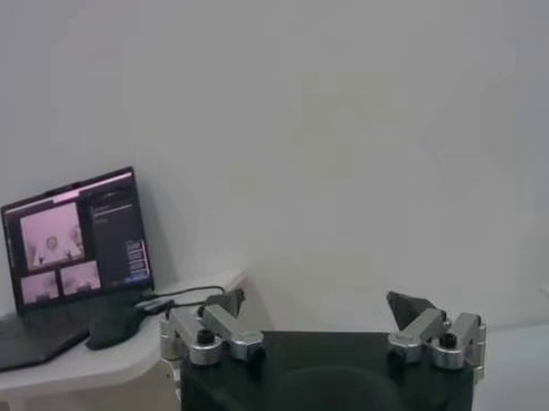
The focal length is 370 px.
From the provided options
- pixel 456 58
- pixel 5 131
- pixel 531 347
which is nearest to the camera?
pixel 531 347

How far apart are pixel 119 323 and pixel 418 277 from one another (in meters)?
0.49

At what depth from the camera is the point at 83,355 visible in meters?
0.50

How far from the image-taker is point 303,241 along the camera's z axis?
0.70m

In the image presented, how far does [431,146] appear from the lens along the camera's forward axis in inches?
24.20

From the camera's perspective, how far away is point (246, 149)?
0.71 meters

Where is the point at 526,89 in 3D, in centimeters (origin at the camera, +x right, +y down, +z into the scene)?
(40.8, -18.8, 56.3)

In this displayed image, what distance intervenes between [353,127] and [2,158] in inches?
31.34

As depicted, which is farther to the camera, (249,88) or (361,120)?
(249,88)

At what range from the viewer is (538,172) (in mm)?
569

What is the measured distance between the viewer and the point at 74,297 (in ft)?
2.61

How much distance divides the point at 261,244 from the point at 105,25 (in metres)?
0.55

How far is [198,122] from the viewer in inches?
28.98

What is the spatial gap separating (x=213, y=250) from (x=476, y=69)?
0.58 metres

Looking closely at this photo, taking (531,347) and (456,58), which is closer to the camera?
(531,347)

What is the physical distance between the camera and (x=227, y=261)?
0.75 meters

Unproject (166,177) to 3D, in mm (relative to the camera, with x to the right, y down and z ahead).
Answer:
(-220, -58, 769)
